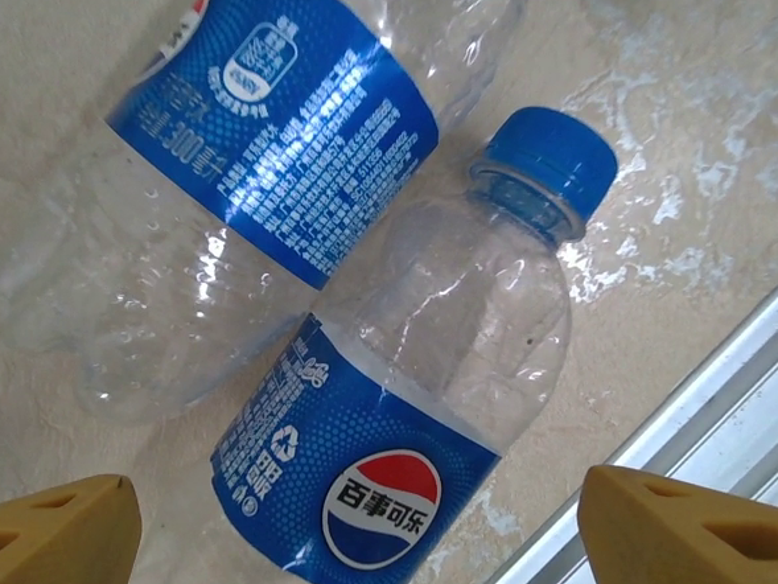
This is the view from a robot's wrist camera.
Question: After mirroring the image top-to-bottom, is the blue cap at (547, 146) on the right or left side?
Answer: right

Question: With the origin at the blue cap at (547, 146) and x increasing to the left in the image, is the blue label at (274, 109)'s x coordinate positive or negative?
Answer: positive

